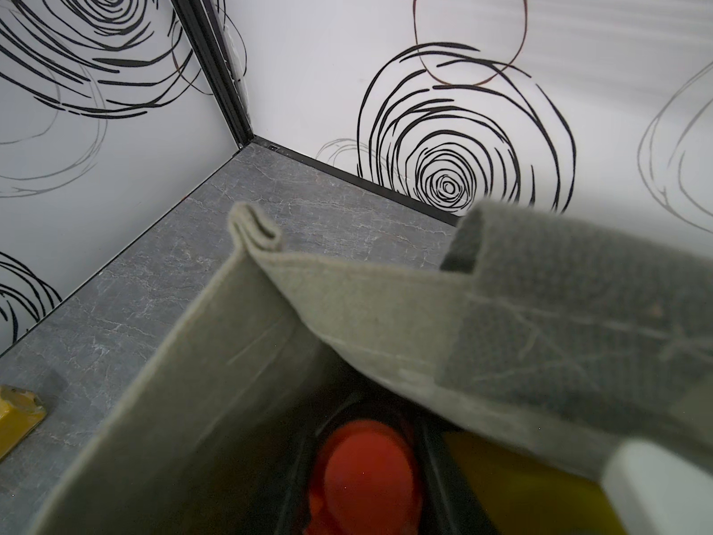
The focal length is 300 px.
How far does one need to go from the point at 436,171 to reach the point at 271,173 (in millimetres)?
282

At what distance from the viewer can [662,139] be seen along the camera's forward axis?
27.6cm

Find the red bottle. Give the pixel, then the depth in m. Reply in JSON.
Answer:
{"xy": [361, 482], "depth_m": 0.067}

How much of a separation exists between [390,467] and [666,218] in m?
0.419

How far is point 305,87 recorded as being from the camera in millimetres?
484

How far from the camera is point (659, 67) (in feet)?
0.807

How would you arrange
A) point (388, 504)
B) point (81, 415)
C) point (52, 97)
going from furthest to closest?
point (52, 97) > point (81, 415) > point (388, 504)

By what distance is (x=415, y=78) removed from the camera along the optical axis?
1.228ft

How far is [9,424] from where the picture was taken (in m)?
0.314

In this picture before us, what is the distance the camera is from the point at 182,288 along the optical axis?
0.418 m

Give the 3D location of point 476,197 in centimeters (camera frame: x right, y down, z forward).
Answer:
(17.5, -9.5, 43.2)

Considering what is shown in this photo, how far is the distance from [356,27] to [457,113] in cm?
16.1

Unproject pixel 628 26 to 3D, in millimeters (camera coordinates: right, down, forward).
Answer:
(225, -185, 241)

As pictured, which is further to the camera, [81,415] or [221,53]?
[221,53]

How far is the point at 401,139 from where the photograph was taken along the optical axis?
0.445 meters

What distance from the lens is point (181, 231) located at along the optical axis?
0.475 metres

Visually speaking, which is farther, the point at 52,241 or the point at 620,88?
the point at 52,241

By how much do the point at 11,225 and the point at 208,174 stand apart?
0.286m
